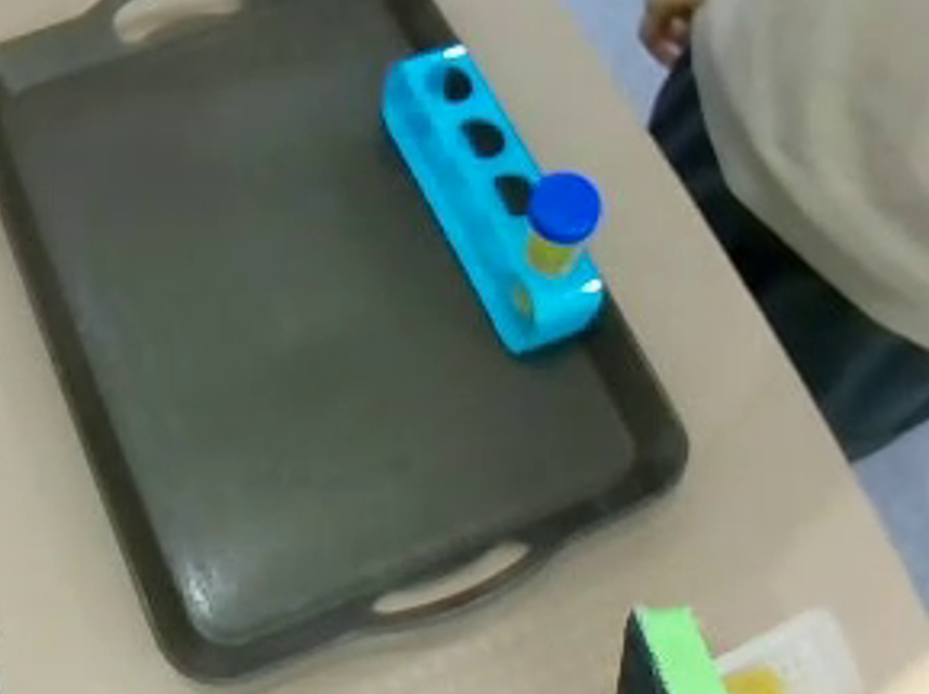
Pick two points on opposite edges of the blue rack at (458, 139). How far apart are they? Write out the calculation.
Physical span ≈ 17.5 cm
Edge pixels: (416, 57), (566, 338)
Apparent span = √((566 - 416)² + (338 - 57)²) = 319 px
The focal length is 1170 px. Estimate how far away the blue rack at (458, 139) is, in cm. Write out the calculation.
Depth = focal length · physical span / apparent span = 1170 · 17.5 / 319 = 64.2 cm
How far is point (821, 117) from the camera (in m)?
0.643
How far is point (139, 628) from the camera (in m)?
0.555
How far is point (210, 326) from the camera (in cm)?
62.1
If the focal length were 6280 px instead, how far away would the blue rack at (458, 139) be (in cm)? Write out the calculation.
Depth = focal length · physical span / apparent span = 6280 · 17.5 / 319 = 344.5 cm
